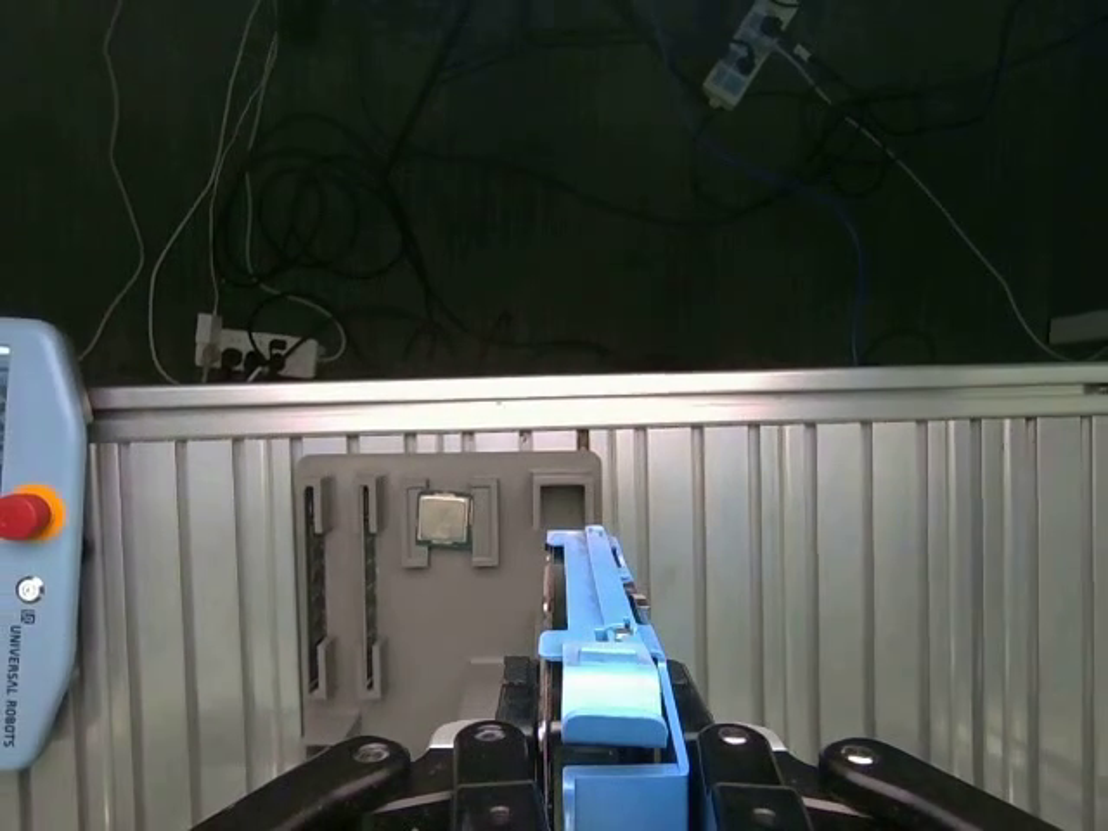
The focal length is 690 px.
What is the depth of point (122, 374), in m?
1.30
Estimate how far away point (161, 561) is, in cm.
47.4
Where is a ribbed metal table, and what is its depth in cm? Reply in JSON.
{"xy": [866, 554], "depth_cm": 48.5}
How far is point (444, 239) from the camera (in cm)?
130.7
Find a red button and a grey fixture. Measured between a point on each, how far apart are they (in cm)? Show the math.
Red button: at (21, 516), depth ≈ 41.8 cm
Grey fixture: at (445, 573), depth ≈ 46.7 cm
Gap across the image ≈ 25.9 cm
Depth gap = 46.7 - 41.8 = 4.9 cm
Straight-line distance = √(gap across the image² + depth gap²) = √(25.9² + 4.9²) = 26.4 cm
